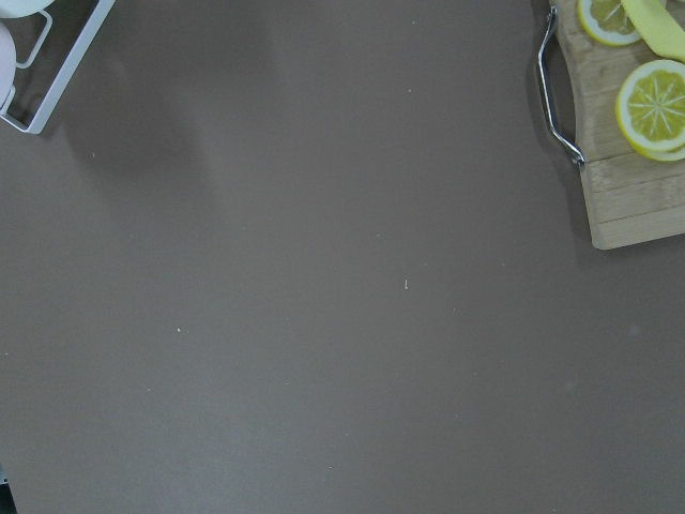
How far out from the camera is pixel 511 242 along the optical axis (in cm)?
37.3

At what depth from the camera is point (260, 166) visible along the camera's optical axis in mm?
380

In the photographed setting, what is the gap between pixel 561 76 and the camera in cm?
35.8

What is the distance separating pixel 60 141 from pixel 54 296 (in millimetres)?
123

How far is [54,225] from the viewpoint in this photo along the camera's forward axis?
39.7 centimetres

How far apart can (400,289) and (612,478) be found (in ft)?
0.731

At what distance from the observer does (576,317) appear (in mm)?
376

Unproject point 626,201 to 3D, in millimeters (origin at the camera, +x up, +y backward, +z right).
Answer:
(41, -351, 200)

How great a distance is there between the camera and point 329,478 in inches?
15.92

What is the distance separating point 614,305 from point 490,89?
0.186 m

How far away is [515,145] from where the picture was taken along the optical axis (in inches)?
14.44

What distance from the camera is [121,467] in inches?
16.40

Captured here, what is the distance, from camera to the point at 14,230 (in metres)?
0.400

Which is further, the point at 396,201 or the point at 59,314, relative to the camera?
the point at 59,314

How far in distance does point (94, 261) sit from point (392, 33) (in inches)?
11.40

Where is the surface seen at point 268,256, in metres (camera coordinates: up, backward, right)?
(0.003, -0.387, -0.058)

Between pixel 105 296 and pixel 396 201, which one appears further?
pixel 105 296

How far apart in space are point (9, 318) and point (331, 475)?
0.295 metres

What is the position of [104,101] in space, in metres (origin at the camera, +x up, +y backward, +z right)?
(0.122, -0.383, -0.184)

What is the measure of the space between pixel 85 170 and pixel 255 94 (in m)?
0.147

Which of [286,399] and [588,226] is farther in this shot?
[286,399]
